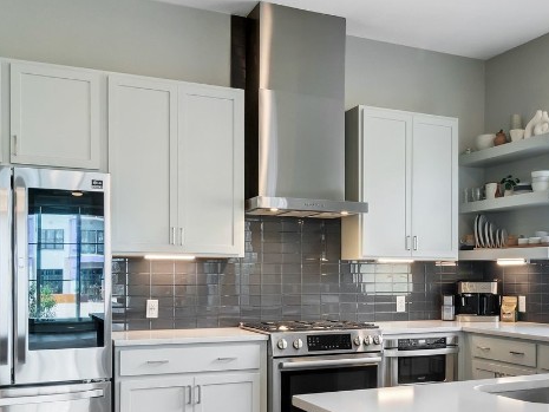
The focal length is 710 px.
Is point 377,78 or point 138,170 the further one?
point 377,78

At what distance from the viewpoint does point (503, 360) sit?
413 cm

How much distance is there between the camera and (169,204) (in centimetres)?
434

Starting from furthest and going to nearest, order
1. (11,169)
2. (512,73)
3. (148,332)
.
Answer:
1. (512,73)
2. (148,332)
3. (11,169)

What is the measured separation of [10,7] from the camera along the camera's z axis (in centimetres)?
450

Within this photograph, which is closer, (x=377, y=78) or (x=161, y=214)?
(x=161, y=214)

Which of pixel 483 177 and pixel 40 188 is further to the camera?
pixel 483 177

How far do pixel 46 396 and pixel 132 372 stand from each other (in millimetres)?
432

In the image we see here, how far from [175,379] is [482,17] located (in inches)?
117

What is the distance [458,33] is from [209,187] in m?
2.09

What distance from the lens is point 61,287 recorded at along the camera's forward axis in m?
3.75

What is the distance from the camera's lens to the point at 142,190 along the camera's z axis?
4.29 meters

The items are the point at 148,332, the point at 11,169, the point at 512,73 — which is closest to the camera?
the point at 11,169

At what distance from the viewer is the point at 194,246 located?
14.3 feet

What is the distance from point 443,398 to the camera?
6.04 feet

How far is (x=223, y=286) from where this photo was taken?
4.70 metres

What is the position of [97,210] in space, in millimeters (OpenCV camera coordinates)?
(-881, 44, 3888)

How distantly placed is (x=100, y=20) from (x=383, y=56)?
1906mm

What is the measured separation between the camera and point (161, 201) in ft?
14.2

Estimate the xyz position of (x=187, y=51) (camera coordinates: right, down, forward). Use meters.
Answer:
(-0.51, -0.95, 4.81)

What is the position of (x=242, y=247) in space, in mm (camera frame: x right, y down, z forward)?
(-182, 266, 4503)

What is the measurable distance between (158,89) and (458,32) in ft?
6.89

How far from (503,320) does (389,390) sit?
3261mm
